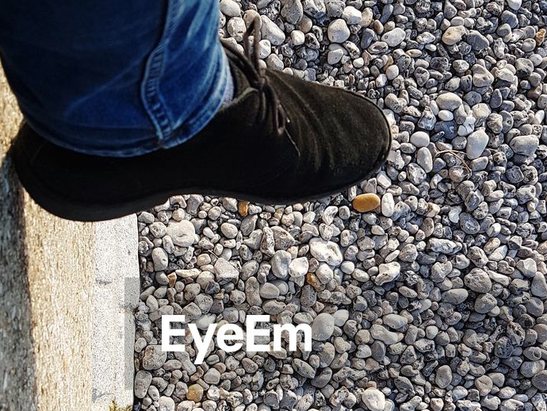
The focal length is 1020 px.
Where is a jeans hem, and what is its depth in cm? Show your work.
Pixel: (144, 144)
Opposite edges: (55, 145), (221, 105)
Size in pixels = sqrt((221 - 55)^2 + (145 - 105)^2) = 171 px
True size ≈ 10.9 cm
Depth = focal length * true size / size in pixels = 1020 * 10.9 / 171 = 65.0 cm
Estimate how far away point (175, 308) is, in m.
1.196
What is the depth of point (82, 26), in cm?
51.6
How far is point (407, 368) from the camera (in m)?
1.215
